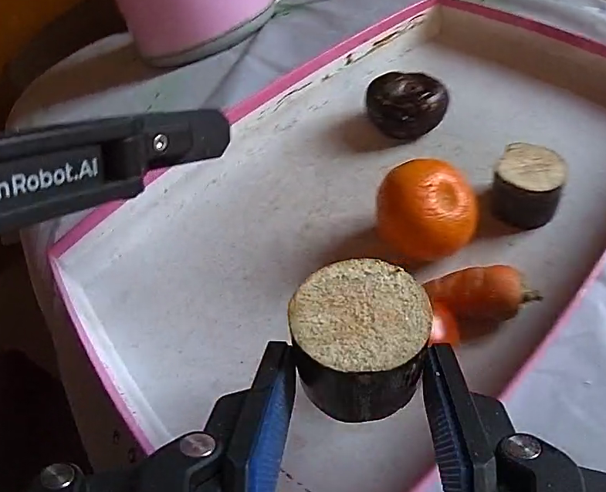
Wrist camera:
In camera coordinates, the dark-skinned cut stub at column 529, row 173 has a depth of 0.175 m.
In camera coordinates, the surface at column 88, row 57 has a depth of 0.506 m.
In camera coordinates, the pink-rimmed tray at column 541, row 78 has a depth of 0.249 m.
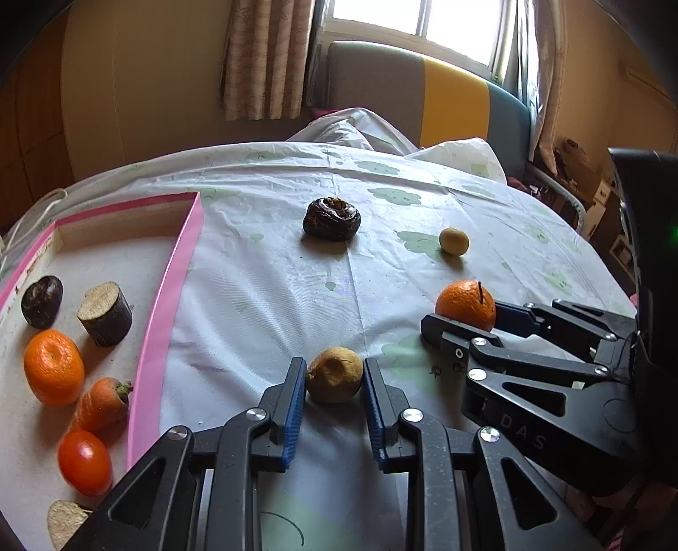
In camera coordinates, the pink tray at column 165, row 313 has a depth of 0.117 m.
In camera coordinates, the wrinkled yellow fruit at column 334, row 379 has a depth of 0.105 m.
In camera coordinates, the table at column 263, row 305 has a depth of 0.152 m.
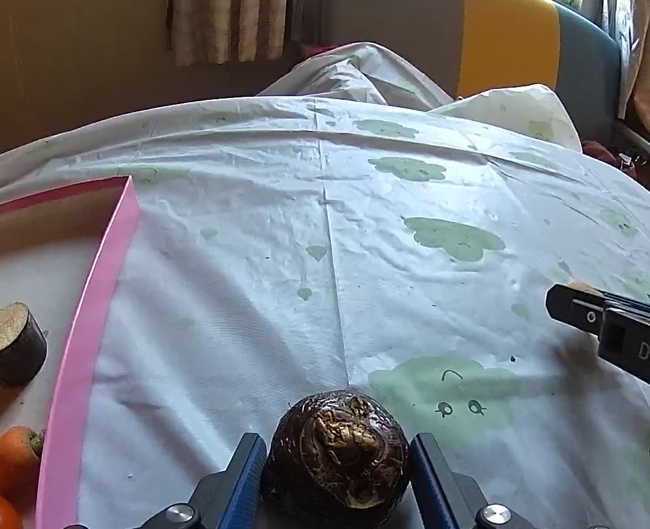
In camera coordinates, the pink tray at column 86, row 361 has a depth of 0.126 m.
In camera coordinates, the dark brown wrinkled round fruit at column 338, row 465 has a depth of 0.092 m.
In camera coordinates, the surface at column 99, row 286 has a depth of 0.150 m.
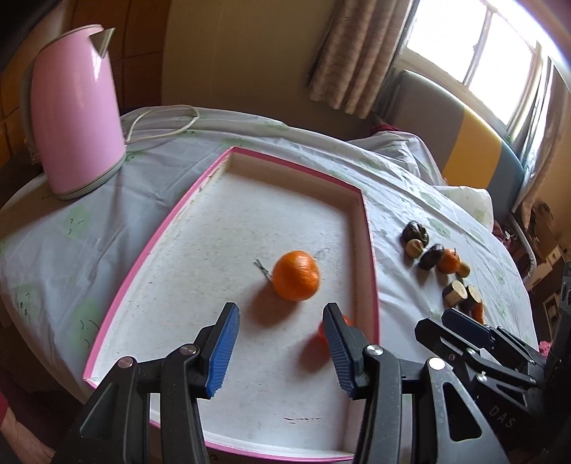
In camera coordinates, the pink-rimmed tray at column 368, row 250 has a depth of 0.213 m.
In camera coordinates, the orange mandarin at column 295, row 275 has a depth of 0.158 m.
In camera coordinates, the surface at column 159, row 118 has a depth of 0.359 m.
